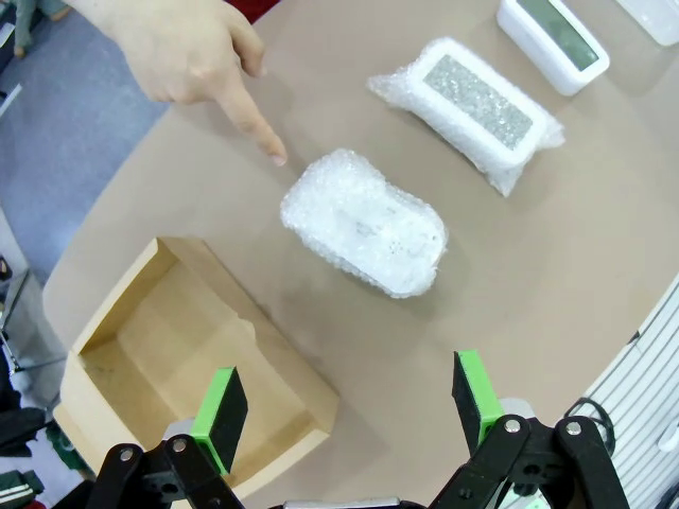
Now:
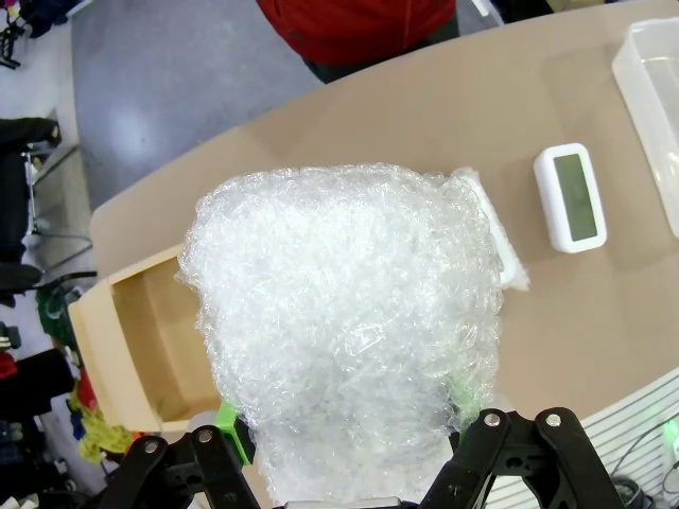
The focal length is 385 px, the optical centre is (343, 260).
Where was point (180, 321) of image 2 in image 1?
[180, 372]
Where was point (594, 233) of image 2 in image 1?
[595, 56]
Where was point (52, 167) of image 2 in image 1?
[13, 302]
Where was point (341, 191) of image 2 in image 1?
moved
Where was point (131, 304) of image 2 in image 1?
[112, 374]
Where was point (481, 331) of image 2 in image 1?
moved
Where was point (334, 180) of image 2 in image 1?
moved
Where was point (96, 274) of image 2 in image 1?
hidden
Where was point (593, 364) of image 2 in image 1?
[661, 201]
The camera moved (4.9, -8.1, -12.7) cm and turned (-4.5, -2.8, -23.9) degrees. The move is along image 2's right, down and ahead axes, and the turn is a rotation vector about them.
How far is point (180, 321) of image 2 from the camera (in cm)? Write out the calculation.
Match in image 1: (180, 372)
Lens distortion: too large to triangulate
Depth ≈ 56.7 cm
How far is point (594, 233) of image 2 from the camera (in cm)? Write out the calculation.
Match in image 1: (595, 56)
Lens distortion: too large to triangulate
Depth ≈ 41.7 cm
